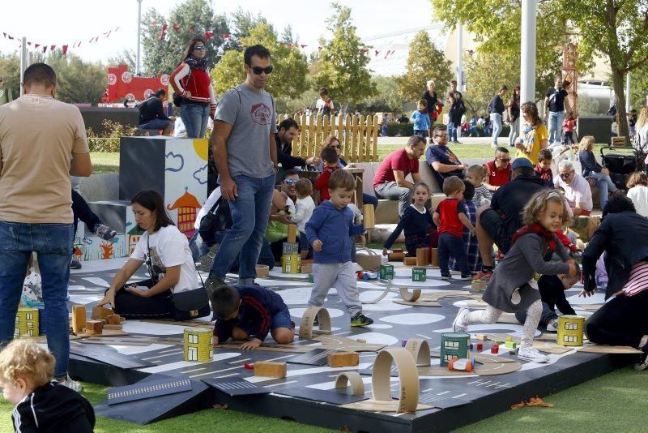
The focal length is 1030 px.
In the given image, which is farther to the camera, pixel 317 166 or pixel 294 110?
pixel 294 110

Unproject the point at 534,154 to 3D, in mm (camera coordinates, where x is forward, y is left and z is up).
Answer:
(16125, -3304, 974)

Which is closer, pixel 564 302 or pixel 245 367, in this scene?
pixel 245 367

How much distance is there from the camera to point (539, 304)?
7.48 m

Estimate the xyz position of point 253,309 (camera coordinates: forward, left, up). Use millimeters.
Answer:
(7500, 512, -678)

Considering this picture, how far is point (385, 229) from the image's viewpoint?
1502 centimetres

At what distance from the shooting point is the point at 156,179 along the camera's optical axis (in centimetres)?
1293

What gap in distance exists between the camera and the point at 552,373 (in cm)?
670

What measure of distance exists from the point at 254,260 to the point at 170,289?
4.49ft

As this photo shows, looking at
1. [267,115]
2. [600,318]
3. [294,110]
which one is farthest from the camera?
[294,110]

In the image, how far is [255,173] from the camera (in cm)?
923

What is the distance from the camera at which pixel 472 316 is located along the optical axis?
315 inches

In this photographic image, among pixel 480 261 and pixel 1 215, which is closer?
pixel 1 215

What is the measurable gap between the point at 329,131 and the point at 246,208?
41.1 feet

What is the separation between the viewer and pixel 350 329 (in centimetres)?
839

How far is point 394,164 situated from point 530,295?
7244 mm

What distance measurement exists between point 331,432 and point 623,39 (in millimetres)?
30574

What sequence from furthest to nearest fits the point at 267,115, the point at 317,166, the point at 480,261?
the point at 317,166 → the point at 480,261 → the point at 267,115

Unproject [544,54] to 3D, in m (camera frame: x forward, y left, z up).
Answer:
(35.25, -7.58, 5.55)

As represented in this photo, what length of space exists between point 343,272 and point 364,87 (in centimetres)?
4395

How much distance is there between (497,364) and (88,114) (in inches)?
791

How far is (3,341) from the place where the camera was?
632 cm

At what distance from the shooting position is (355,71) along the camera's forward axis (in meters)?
51.5
